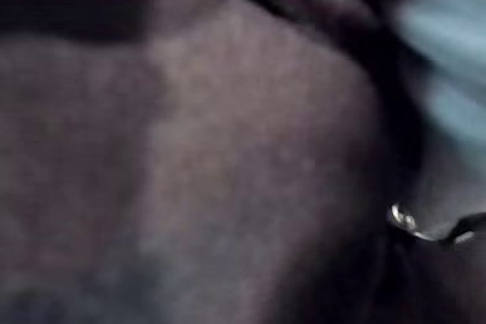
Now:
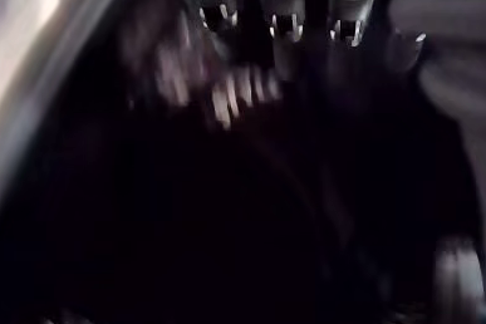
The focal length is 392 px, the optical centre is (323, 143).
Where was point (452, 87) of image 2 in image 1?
on the gripper
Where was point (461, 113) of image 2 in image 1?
on the gripper
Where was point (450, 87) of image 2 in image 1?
on the gripper
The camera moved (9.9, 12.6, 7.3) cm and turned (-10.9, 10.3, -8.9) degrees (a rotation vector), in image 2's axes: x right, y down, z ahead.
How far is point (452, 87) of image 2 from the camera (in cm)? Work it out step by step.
Same point in image 1: it moves with the camera, so can't triangulate
Depth ≈ 6.2 cm
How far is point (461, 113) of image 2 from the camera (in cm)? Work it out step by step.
Same point in image 1: it moves with the camera, so can't triangulate
Depth ≈ 6.2 cm
